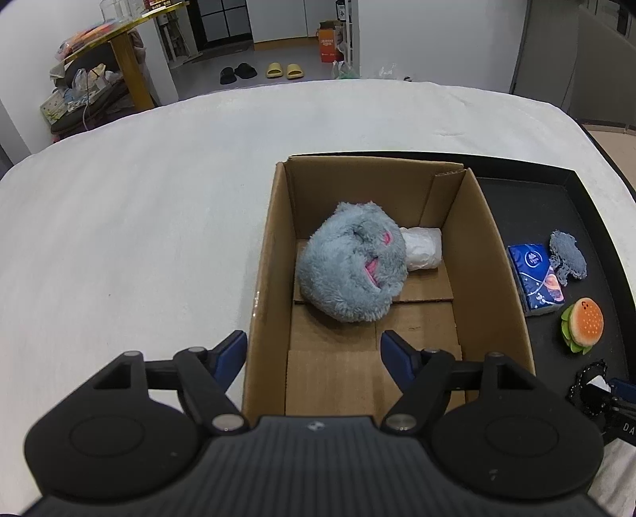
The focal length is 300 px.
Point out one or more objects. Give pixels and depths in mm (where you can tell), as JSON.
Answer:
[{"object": "black tray", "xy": [588, 207]}, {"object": "open cardboard box", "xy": [270, 254], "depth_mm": 174}, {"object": "white-covered table", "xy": [139, 219], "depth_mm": 354}, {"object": "fluffy grey plush", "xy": [352, 264], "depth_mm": 199}]

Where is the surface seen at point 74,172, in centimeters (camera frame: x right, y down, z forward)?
(-53.8, -20.5, 47.5)

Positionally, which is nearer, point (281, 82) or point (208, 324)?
point (208, 324)

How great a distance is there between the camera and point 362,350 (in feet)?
0.75

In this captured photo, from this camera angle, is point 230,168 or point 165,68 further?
point 165,68

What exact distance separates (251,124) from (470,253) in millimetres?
415

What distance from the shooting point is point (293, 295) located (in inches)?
9.90

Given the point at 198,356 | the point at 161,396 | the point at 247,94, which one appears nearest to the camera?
the point at 198,356

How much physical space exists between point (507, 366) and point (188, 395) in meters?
0.10

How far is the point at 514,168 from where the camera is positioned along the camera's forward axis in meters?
0.31

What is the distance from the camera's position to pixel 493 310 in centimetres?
17.2

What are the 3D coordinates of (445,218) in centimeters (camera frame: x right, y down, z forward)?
(12.1, -4.2, 25.5)

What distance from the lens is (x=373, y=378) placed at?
213 millimetres

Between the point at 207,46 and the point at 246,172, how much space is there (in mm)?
3114

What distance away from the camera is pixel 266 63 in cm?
182.7

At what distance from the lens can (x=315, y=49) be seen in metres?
1.93

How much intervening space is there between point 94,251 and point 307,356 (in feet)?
1.09

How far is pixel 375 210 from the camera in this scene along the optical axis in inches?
8.76
